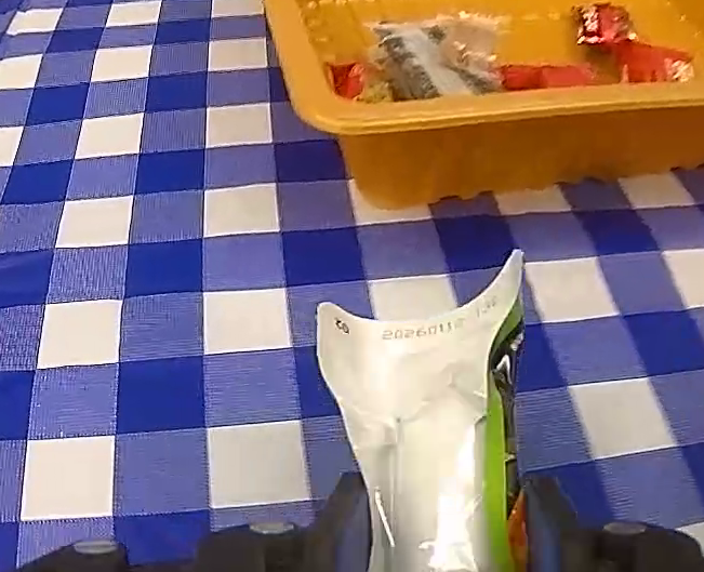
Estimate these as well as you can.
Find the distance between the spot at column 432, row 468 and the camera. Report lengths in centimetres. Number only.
14.6

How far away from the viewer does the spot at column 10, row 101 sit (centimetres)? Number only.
34.8

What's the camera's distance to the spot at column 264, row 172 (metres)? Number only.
0.317

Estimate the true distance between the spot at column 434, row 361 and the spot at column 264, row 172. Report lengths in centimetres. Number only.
17.6

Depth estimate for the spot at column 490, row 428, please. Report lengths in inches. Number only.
5.9

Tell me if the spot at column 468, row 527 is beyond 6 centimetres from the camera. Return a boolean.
True

